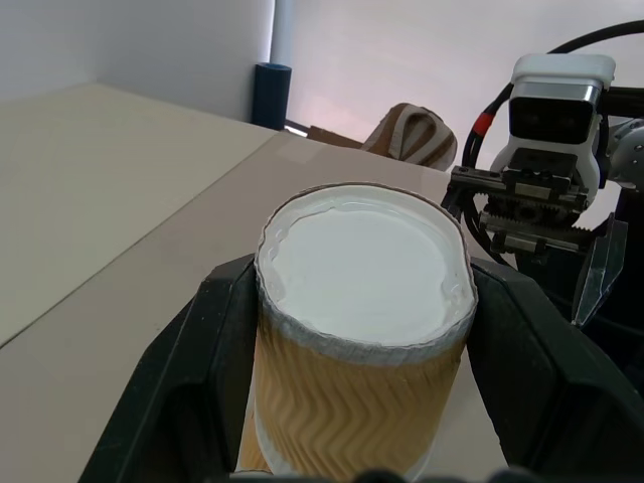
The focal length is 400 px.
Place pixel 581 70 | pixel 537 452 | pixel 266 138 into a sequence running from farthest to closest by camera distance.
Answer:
1. pixel 266 138
2. pixel 581 70
3. pixel 537 452

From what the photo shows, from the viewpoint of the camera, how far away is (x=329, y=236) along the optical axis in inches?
4.17

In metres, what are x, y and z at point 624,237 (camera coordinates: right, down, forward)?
(0.148, -0.002, 0.195)

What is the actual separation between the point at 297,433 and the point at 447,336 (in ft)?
0.136

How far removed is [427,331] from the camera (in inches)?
3.12

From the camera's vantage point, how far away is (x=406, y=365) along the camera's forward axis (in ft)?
0.255

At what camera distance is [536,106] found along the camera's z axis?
214mm

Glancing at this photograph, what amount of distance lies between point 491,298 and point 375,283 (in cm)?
2.5

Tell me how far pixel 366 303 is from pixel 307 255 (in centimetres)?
2.1

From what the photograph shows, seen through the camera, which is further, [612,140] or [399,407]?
[612,140]

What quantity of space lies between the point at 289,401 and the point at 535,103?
206mm

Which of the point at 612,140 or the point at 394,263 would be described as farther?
the point at 612,140

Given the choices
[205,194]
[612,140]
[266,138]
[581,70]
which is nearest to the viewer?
[581,70]

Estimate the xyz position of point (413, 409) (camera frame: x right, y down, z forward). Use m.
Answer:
(0.019, 0.036, 0.085)

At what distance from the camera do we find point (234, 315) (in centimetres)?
7.5

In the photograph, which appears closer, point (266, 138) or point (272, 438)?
point (272, 438)

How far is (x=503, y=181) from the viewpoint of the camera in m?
0.232

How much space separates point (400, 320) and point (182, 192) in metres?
0.438

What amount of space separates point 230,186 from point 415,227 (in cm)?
42.7

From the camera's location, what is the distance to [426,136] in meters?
1.322

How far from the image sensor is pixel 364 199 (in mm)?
117

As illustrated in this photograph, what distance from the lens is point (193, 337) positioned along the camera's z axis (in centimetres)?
6.6

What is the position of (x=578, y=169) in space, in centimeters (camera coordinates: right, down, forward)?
(14.5, -4.1, 22.5)
